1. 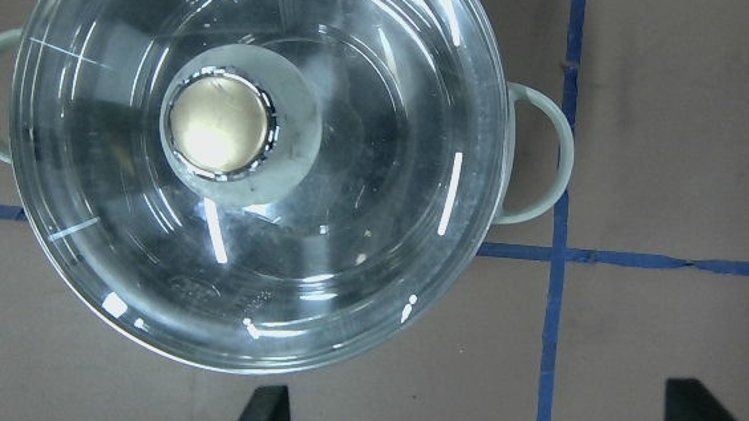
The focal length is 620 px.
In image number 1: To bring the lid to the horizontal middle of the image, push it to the right.
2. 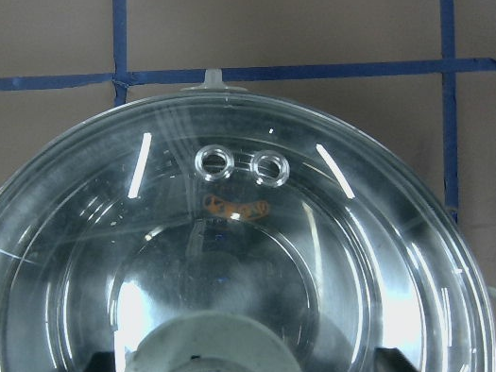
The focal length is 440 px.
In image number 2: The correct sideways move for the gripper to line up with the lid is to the right.
